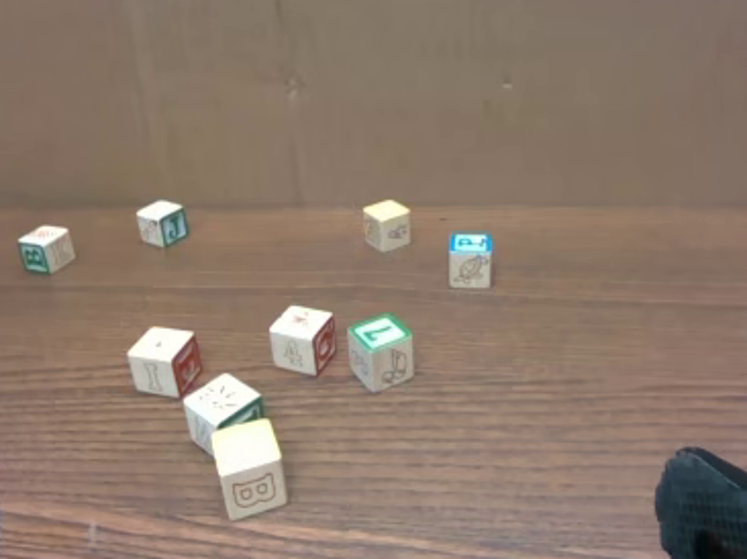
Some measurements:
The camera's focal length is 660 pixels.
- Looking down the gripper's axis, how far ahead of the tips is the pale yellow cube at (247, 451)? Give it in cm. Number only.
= 17.1
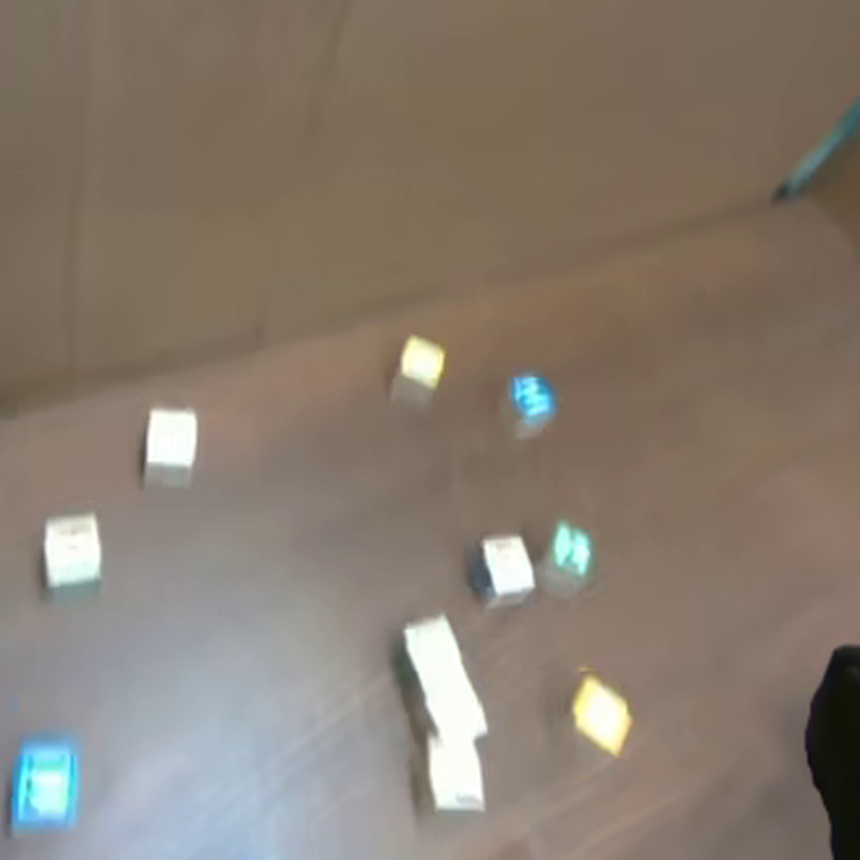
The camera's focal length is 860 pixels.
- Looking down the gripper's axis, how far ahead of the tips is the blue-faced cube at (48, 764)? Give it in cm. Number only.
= 23.5
